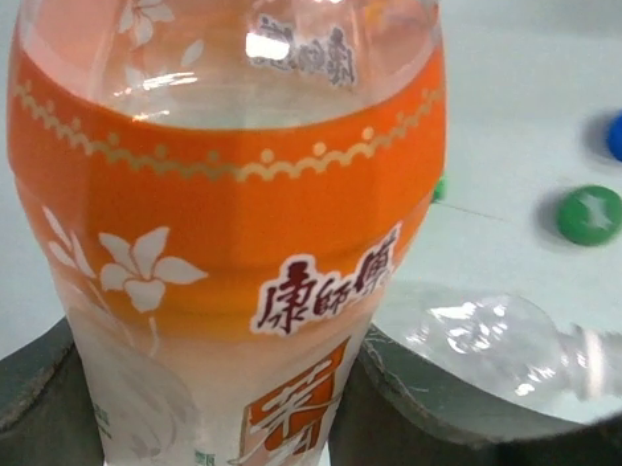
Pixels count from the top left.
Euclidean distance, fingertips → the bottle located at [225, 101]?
Distance is 9.4 cm.
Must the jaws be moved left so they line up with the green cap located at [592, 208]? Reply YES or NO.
NO
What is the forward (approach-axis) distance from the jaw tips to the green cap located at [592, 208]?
Roughly 10.8 cm.
